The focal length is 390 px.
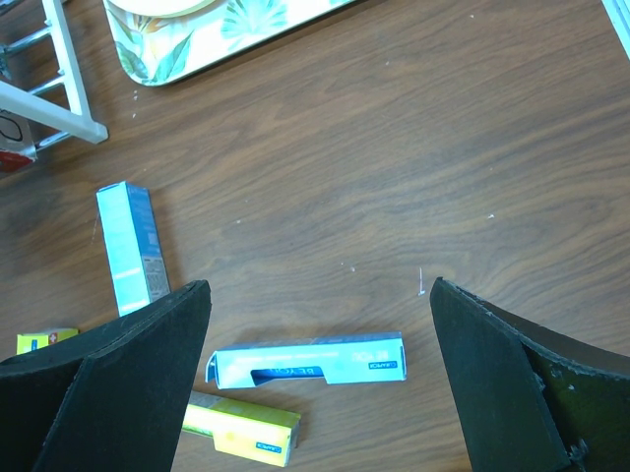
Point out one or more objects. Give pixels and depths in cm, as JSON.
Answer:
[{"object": "table", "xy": [413, 147], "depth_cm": 35.0}, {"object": "blue carton", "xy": [306, 359], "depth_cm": 31.7}, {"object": "yellow carton", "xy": [241, 428], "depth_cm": 32.3}]

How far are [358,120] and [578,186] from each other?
0.646 ft

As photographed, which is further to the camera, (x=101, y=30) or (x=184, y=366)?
(x=101, y=30)

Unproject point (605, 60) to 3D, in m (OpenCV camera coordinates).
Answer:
(0.241, -0.154, 0.325)

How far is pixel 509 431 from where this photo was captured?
88 millimetres

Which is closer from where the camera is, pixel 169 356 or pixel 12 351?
pixel 169 356

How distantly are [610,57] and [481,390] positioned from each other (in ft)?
1.175

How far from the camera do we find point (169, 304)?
11.6cm

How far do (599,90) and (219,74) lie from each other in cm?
34.9

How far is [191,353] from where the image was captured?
12.9 centimetres

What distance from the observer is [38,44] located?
43.4 cm

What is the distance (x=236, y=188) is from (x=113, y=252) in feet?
0.420

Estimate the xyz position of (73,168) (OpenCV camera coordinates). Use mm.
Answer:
(-270, -80, 415)

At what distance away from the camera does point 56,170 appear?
0.419 metres

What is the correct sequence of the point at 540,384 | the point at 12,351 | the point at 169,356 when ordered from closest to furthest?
the point at 540,384
the point at 169,356
the point at 12,351

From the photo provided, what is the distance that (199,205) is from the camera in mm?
385

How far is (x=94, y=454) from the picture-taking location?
77mm

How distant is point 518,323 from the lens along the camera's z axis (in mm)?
99
